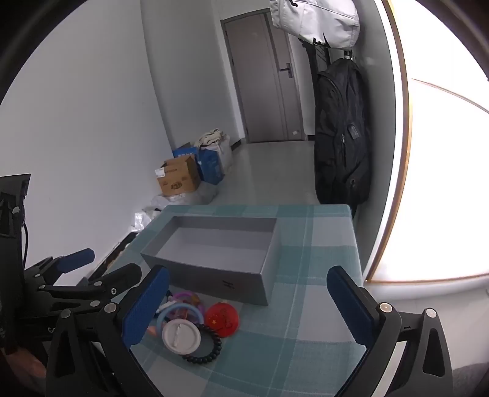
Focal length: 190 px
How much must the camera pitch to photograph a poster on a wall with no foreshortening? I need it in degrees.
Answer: 28
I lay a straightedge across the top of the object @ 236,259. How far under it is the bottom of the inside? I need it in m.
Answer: 0.061
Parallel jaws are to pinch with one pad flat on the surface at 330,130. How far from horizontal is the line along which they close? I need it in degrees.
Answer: 4
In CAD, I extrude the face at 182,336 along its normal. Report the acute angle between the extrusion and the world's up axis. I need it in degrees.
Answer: 29
